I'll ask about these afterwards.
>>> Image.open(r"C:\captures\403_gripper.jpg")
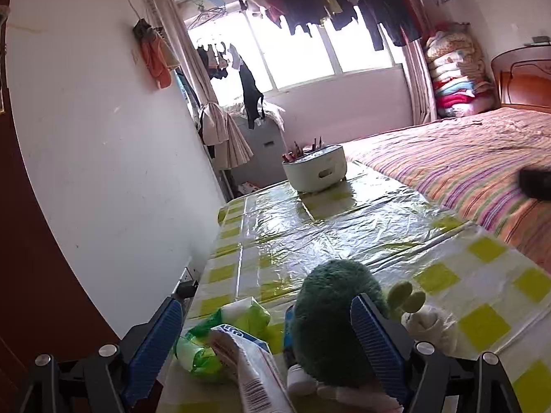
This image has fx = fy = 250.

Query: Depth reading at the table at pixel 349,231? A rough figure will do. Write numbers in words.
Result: five hundred nine millimetres
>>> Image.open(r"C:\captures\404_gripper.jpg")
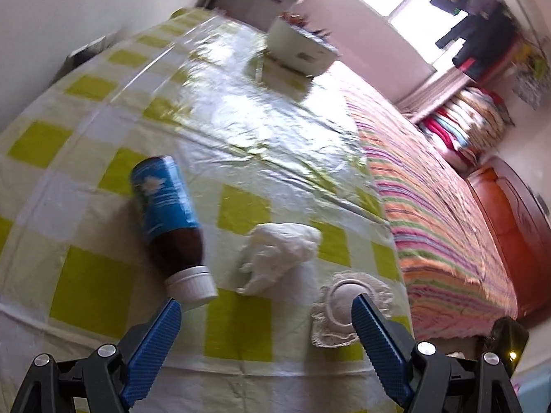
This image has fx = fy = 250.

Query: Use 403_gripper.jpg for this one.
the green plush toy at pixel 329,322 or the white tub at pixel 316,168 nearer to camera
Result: the green plush toy
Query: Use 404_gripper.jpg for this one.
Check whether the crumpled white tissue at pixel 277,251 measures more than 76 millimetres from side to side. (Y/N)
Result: N
